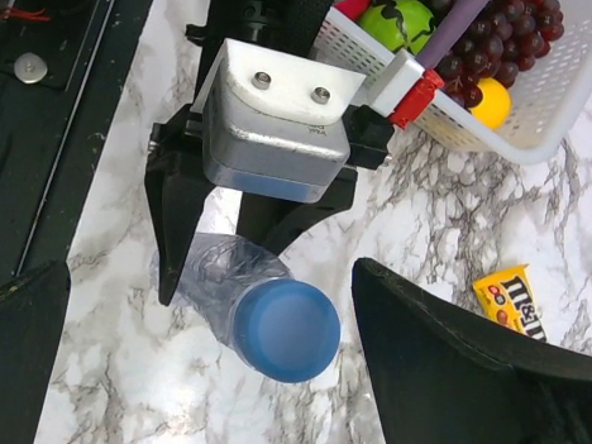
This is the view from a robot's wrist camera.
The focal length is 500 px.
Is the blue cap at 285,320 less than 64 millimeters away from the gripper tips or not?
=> Yes
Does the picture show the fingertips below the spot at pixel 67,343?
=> No
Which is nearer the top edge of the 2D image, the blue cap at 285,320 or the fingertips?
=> The fingertips
